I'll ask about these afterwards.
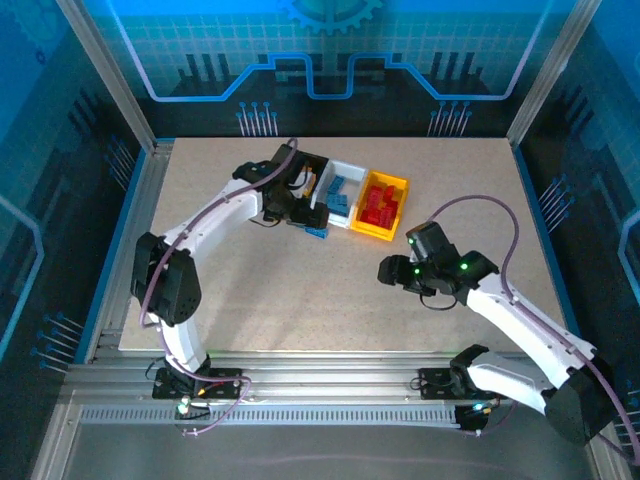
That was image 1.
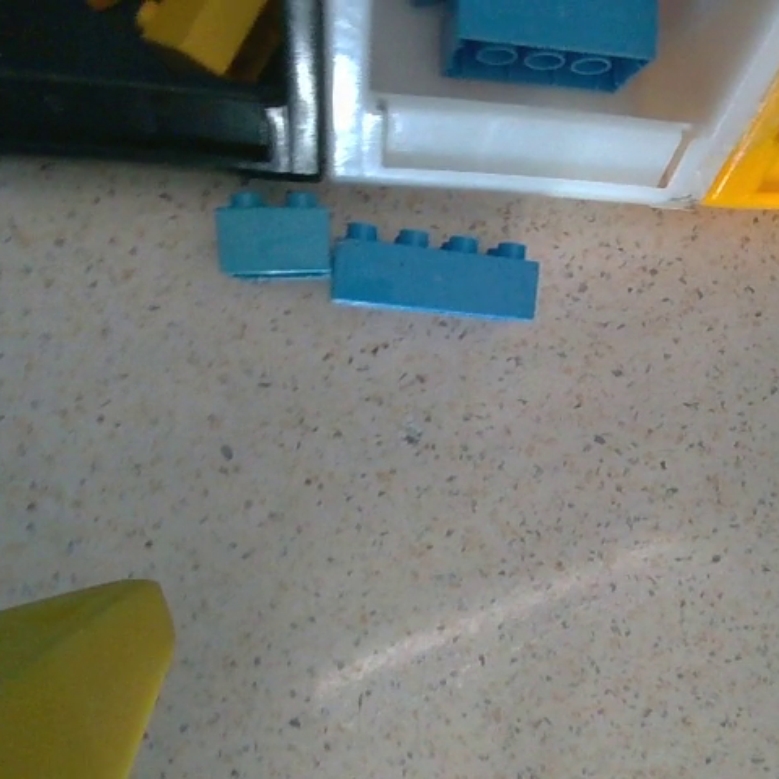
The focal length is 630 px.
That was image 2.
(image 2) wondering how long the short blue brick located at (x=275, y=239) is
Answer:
~3.2 centimeters.
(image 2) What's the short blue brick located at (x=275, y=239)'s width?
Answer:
~2.1 centimeters.
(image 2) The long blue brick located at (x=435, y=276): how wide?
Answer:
~2.0 centimeters.
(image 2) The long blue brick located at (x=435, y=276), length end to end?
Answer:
~6.3 centimeters.
